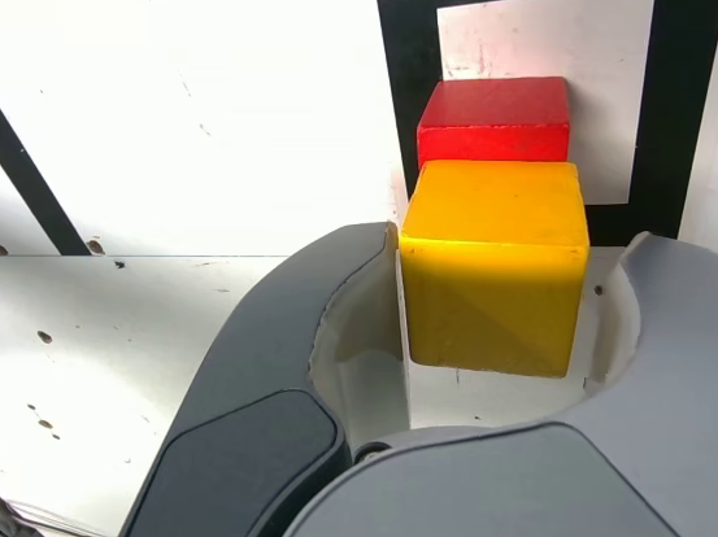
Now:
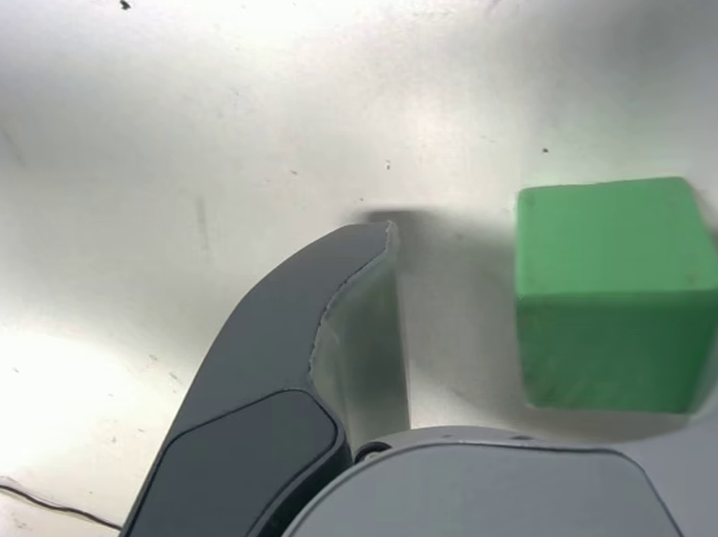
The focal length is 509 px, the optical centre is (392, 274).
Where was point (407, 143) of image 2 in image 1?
hidden
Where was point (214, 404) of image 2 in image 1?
on the gripper
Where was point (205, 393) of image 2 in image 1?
on the gripper
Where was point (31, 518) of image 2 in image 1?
out of view
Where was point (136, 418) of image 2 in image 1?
out of view
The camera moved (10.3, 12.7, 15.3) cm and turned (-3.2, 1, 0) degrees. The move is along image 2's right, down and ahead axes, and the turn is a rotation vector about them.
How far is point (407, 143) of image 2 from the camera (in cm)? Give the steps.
In image 1: hidden, so can't triangulate
Depth by eye ≈ 12.9 cm
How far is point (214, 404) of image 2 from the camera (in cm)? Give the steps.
In image 1: it moves with the camera, so can't triangulate
Depth by eye ≈ 7.5 cm
